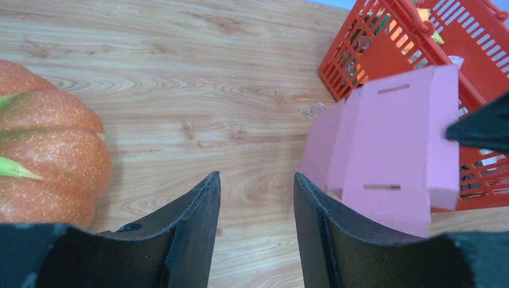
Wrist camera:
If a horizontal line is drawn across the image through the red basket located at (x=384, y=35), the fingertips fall below it.
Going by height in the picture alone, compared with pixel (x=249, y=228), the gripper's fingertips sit higher.
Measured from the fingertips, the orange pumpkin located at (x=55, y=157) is 20.6 cm away.
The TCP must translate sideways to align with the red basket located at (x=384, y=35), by 21.2 cm right.
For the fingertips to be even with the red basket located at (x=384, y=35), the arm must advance 34.1 cm.
